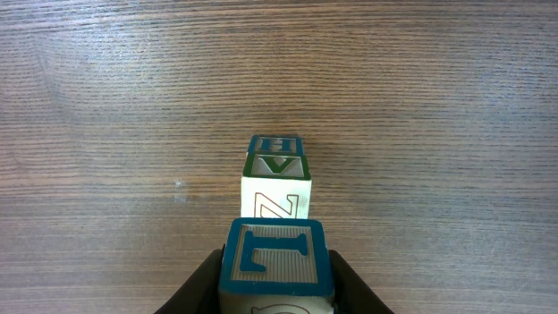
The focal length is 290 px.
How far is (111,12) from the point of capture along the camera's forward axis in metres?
0.151

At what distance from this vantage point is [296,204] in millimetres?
125

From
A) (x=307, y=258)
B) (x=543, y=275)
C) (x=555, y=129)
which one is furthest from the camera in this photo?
(x=543, y=275)

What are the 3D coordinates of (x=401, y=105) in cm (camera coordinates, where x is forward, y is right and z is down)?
(17.1, 7.2, -3.1)

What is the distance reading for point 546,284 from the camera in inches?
8.87

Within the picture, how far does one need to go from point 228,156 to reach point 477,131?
0.505 ft

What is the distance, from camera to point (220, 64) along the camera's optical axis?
161 millimetres

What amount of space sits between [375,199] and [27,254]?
25.4cm

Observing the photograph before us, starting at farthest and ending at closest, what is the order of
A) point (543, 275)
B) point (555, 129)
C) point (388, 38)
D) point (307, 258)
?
point (543, 275)
point (555, 129)
point (388, 38)
point (307, 258)

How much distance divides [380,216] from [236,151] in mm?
108

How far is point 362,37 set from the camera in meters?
0.157

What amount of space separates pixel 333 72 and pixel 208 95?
7.3 cm

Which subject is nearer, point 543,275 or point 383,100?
point 383,100

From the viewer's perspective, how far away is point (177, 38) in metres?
0.156

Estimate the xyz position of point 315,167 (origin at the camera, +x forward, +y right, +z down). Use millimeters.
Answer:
(185, 23, 7)

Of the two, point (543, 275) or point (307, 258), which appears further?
point (543, 275)

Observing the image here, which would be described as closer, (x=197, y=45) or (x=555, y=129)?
(x=197, y=45)

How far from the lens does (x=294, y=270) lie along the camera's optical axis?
0.076 meters

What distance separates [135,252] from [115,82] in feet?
0.401

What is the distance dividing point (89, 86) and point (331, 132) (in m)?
0.144

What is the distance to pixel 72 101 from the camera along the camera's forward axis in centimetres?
16.8

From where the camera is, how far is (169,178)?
7.39 inches

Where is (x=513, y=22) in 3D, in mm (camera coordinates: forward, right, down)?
(155, 126, -72)
